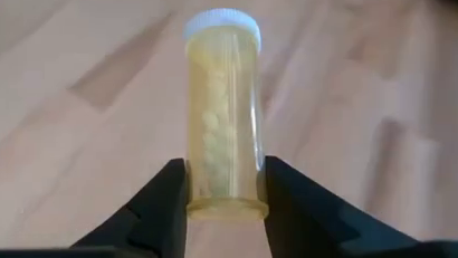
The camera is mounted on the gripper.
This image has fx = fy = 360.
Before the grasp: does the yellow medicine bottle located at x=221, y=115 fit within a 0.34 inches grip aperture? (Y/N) N.
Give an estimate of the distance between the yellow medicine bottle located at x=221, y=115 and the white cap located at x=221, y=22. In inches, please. 1.3 inches.
